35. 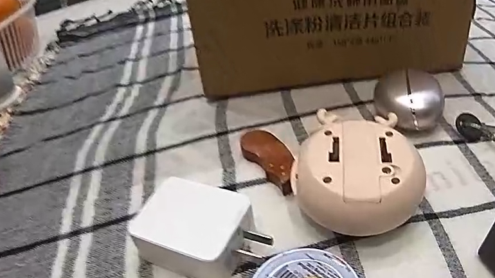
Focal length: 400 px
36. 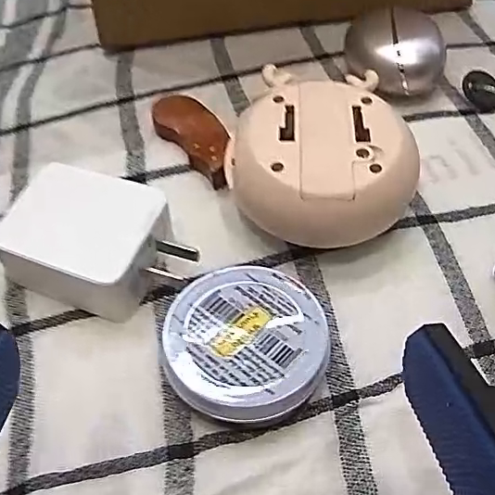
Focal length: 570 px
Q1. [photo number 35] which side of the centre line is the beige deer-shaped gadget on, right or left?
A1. right

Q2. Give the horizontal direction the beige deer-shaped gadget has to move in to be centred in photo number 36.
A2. left

